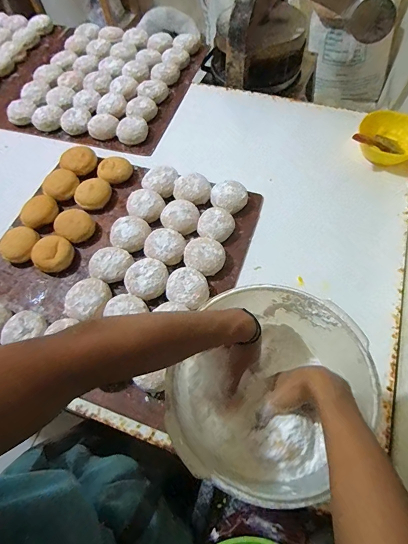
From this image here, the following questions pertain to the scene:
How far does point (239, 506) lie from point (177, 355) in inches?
17.14

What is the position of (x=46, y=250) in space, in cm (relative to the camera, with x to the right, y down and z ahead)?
(-35.1, -4.8, 72.5)

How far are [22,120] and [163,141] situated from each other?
0.453m

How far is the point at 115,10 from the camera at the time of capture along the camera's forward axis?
202.1 cm

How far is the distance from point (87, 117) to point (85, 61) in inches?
10.72

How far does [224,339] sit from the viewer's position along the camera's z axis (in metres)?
0.396

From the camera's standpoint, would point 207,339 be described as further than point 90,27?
No

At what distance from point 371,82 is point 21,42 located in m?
1.477

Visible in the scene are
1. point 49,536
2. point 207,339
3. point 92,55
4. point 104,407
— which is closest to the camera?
point 49,536

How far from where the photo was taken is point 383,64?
1450mm

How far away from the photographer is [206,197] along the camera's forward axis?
790mm

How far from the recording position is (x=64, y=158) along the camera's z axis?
2.831 feet

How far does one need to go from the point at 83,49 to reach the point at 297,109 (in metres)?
0.755

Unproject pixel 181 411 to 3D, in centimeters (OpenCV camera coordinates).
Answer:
(-3.4, 21.0, 49.1)

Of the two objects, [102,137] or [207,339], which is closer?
[207,339]

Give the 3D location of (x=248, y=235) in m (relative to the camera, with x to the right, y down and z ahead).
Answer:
(0.104, -0.085, 0.765)

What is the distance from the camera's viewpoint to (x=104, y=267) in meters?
0.696

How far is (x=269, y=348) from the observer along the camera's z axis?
0.548 m

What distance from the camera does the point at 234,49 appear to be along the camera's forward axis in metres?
0.955

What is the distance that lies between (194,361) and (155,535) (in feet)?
0.776

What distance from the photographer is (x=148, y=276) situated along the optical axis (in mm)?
674

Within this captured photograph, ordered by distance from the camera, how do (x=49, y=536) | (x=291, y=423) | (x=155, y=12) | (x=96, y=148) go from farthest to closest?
(x=155, y=12), (x=96, y=148), (x=291, y=423), (x=49, y=536)

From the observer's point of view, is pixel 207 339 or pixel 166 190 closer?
pixel 207 339
